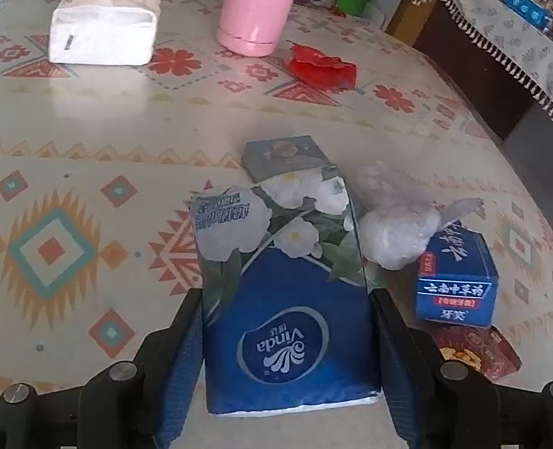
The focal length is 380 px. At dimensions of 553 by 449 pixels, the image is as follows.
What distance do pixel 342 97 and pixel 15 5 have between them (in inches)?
16.34

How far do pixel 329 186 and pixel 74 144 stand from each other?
0.634 feet

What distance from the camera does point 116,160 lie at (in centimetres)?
23.0

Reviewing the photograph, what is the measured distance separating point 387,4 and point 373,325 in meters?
3.017

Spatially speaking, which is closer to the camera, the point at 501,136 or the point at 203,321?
the point at 203,321

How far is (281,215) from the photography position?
115 mm

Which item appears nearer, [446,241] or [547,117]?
[446,241]

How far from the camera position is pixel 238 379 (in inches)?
3.93

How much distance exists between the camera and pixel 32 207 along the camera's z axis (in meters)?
0.189

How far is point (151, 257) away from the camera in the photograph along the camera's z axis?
19.7 cm

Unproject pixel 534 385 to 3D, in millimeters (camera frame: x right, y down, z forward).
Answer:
(186, 122, 210)

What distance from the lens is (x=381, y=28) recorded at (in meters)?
2.542

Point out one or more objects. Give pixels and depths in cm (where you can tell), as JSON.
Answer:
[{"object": "red wrapper", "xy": [321, 64], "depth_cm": 36.1}, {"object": "dark red packet", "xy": [477, 350], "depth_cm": 17.6}, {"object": "blue carton", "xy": [456, 276], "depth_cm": 18.6}, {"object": "white tissue pack", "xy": [106, 18], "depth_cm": 25.0}, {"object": "crumpled clear bag", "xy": [393, 233]}, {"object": "blue Vinda tissue pack", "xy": [292, 282], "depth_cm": 10.6}]

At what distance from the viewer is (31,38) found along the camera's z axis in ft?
0.939

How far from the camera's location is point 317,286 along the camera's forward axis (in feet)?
0.343

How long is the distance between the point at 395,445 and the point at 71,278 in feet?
0.615

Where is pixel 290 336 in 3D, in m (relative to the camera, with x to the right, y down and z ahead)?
(0.004, 0.031, 0.100)

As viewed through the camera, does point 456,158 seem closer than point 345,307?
No
